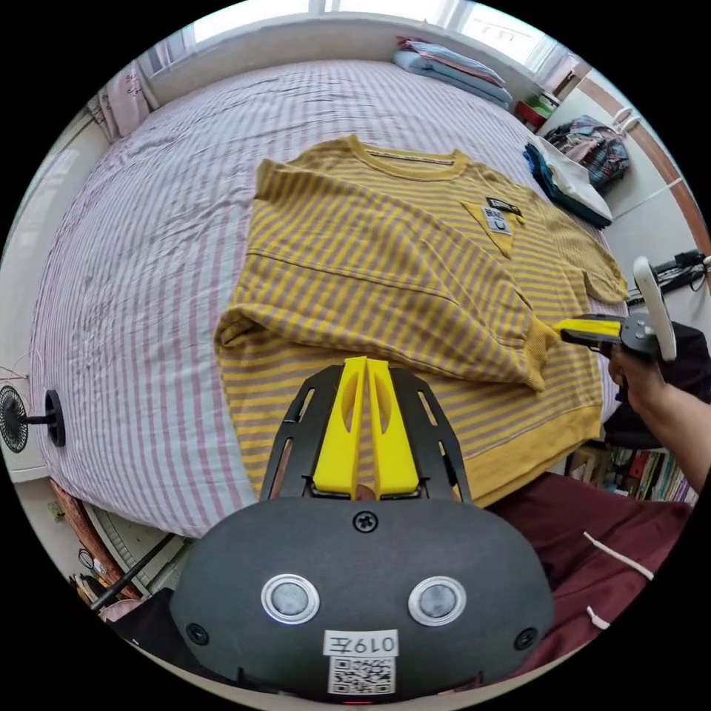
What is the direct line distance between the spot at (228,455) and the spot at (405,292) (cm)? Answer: approx 33.5 cm
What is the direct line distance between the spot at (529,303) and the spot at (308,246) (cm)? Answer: approx 36.9 cm
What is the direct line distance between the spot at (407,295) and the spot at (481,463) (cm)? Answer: approx 26.6 cm
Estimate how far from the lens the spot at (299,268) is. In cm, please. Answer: Close to 26.0 cm.
